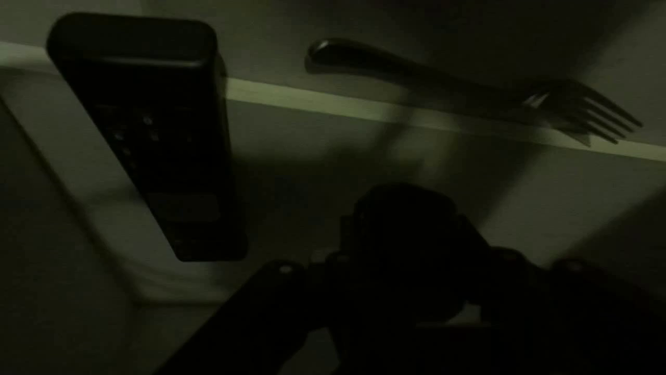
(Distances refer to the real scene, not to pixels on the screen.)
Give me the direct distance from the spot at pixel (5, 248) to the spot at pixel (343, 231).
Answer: 15.4 centimetres.
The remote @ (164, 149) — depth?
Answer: 16.2 centimetres.
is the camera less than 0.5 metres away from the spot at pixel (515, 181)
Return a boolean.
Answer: True
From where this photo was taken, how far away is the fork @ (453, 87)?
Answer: 18.5 centimetres.
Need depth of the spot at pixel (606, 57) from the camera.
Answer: 18.1 centimetres.
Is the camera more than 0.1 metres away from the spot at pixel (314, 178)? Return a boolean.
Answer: True
